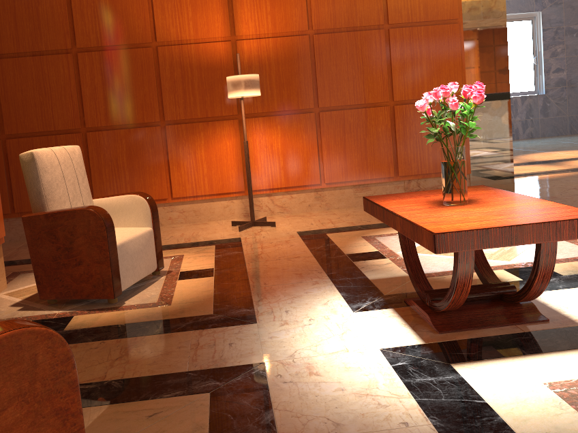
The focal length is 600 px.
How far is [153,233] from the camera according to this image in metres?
4.14

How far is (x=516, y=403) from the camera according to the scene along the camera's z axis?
2.13 meters

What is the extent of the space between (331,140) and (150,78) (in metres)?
1.98

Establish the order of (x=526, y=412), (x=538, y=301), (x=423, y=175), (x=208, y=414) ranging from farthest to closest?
(x=423, y=175)
(x=538, y=301)
(x=208, y=414)
(x=526, y=412)

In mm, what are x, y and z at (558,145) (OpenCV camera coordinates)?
(5263, -1399, 11933)

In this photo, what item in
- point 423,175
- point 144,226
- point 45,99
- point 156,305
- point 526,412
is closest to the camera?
point 526,412

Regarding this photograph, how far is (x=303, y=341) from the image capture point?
2.83 metres

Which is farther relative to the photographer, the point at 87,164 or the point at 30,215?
the point at 87,164

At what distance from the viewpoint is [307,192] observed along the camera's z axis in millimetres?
6437

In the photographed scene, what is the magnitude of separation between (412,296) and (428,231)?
1.00m

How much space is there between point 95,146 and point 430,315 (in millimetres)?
4268

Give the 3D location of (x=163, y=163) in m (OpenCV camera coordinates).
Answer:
(-1.29, -0.55, 6.16)

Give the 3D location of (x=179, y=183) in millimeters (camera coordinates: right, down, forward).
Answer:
(-1134, -342, 6212)

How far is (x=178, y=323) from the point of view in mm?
3218

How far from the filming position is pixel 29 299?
12.8 ft

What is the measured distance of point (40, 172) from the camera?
369cm

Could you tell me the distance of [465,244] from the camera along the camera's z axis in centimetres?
240

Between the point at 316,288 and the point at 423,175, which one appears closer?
the point at 316,288

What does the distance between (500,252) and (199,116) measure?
3.32m

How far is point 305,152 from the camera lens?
249 inches

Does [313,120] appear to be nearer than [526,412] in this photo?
No

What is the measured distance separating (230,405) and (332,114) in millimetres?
4440

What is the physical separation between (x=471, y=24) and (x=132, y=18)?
139 inches
